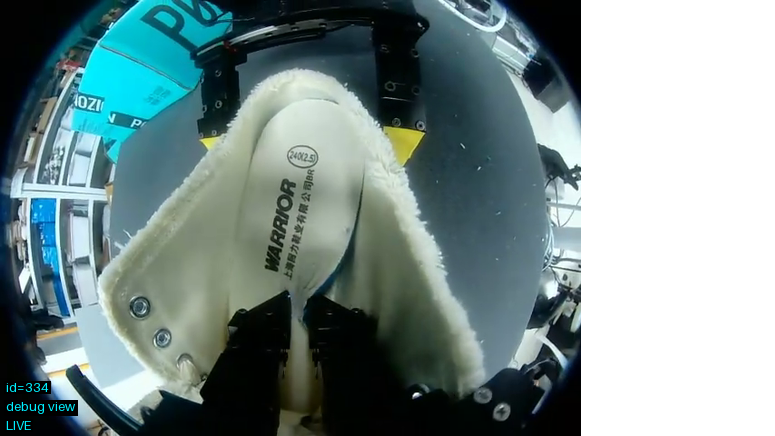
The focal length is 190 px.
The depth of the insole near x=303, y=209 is one hundred one millimetres.
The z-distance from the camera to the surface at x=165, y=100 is one hundred sixty-two millimetres.
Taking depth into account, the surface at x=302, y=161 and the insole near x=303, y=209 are twenty-five millimetres apart.
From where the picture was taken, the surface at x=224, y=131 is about ninety millimetres away.
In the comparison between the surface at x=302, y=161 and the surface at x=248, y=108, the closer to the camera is the surface at x=248, y=108.
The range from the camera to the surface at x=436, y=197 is ninety-one millimetres.
